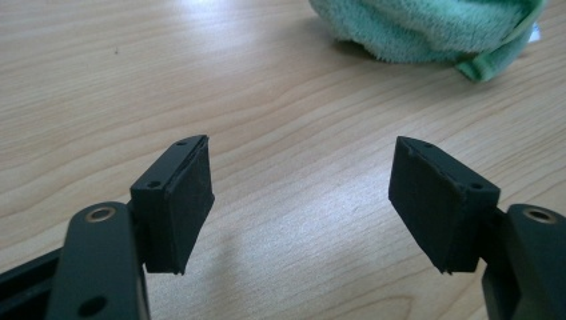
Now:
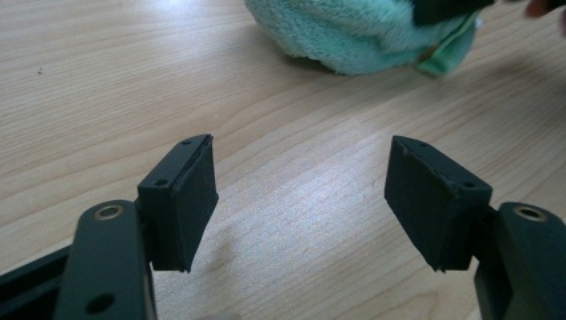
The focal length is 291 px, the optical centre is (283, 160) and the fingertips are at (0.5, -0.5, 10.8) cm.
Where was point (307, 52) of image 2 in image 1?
[352, 35]
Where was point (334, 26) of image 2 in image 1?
[379, 12]
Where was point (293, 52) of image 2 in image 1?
[338, 34]
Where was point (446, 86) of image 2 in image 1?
[481, 85]
